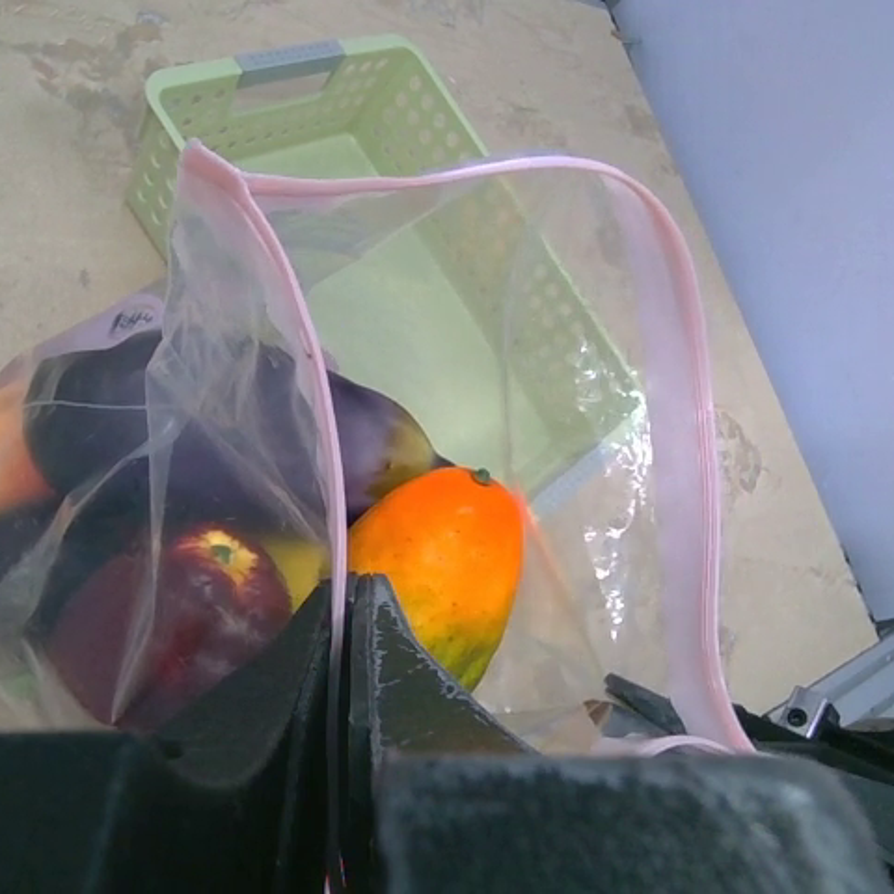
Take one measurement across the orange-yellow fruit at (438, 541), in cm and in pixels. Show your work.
Real size ≈ 5.2 cm
Endpoints: (389, 492), (509, 611)
Size in pixels = sqrt((509 - 389)^2 + (611 - 492)^2) = 169 px
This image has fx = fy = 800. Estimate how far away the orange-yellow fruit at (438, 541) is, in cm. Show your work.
Depth = focal length * real size / size in pixels = 800 * 5.2 / 169 = 24.6 cm
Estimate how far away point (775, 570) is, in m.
0.68
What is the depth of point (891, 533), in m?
0.76
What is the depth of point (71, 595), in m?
0.24
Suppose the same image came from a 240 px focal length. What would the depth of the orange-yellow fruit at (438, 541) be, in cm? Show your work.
Depth = focal length * real size / size in pixels = 240 * 5.2 / 169 = 7.4 cm
